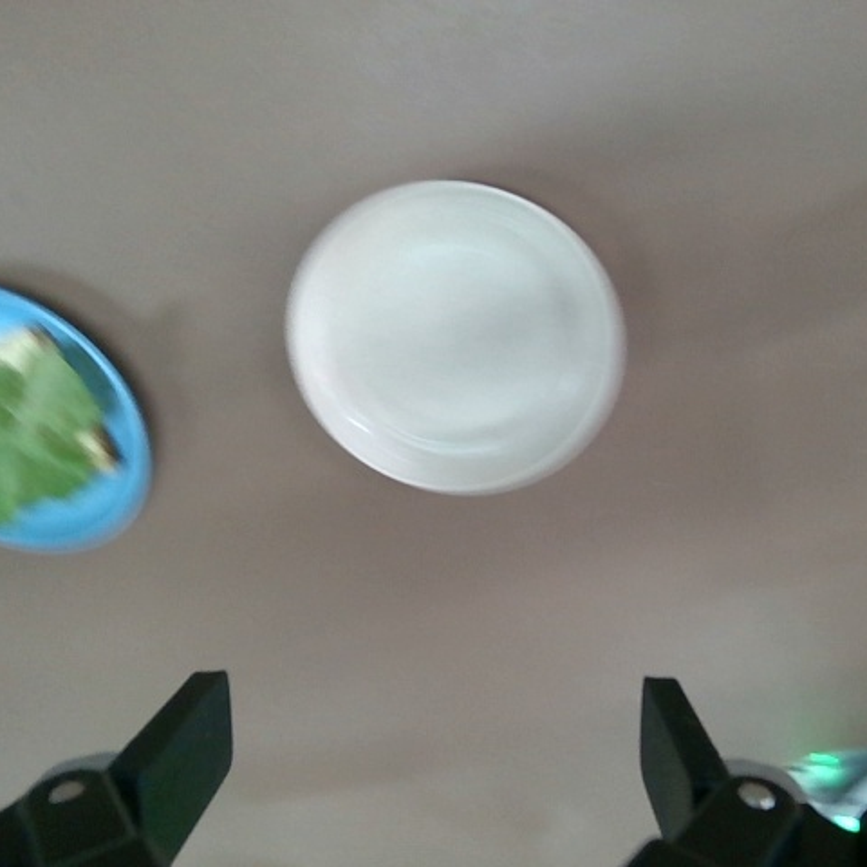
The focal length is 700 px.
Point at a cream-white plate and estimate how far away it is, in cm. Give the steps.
Position in the image: (457, 333)
Opposite edges: (386, 474), (523, 199)
Size in pixels = sqrt((523 - 386)^2 + (474 - 199)^2) = 307 px
True size: about 19.9 cm
Distance = focal length * true size / size in pixels = 700 * 19.9 / 307 = 45.4 cm
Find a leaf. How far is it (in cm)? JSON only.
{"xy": [0, 428], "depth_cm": 46.7}
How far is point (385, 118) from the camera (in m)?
0.390
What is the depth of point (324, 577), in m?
0.543
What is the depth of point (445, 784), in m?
0.650
